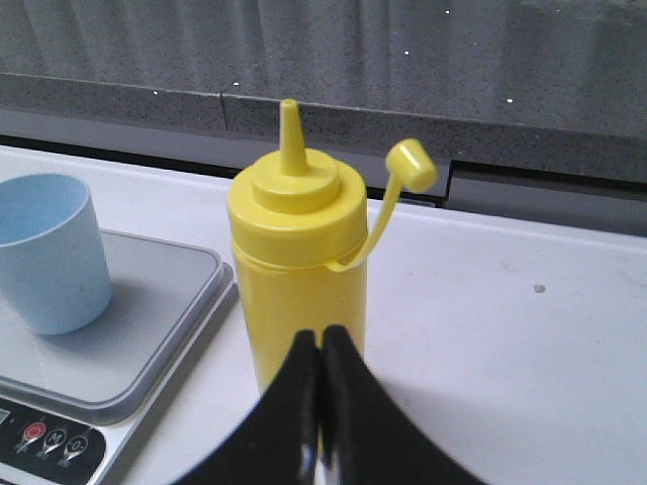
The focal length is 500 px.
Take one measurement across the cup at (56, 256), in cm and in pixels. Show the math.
Actual size: about 9.9 cm
Edges: (56, 174), (56, 333)
Size in pixels = 333 - 174 = 159 px
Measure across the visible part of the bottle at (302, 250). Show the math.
Actual size: about 6.6 cm
Edges: (230, 219), (365, 277)
Size in pixels = sqrt((365 - 230)^2 + (277 - 219)^2) = 147 px
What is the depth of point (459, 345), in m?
0.350
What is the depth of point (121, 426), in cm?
28.2
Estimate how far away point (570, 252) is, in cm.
42.6
